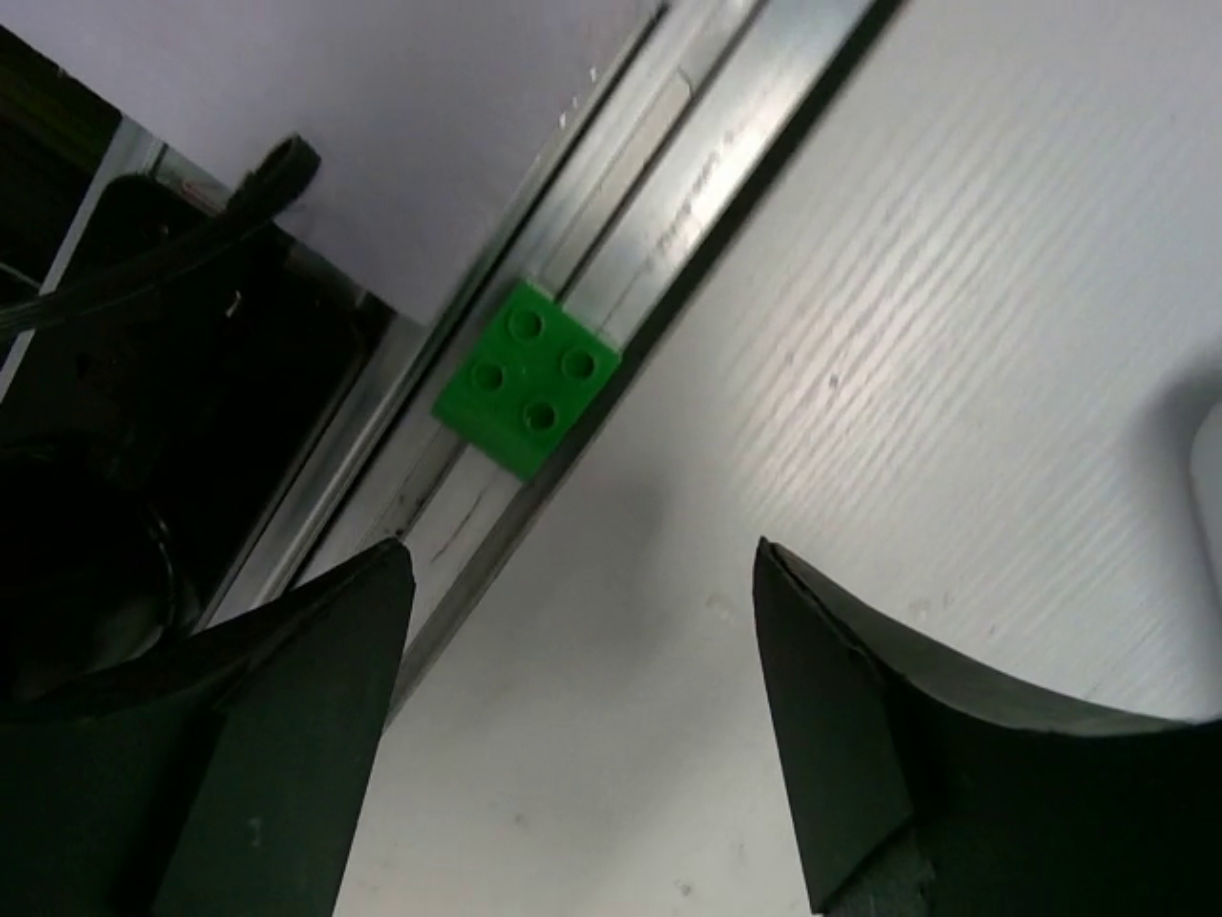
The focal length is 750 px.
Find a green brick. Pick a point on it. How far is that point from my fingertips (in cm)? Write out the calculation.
Where the fingertips would meet: pixel (579, 553), depth ≈ 14.9 cm
Green brick: pixel (537, 367), depth ≈ 18.6 cm
Forward = object depth - fingertip depth = 18.6 - 14.9 = 3.7 cm
Right of the fingertips ≈ -1.2 cm
Down from the fingertips ≈ -4.2 cm
Straight-line distance = √(forward² + right² + down²) = √(3.7² + (-1.2)² + (-4.2)²) = 5.7 cm
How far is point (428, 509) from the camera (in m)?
0.212
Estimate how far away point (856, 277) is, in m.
0.182
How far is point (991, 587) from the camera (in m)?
0.200
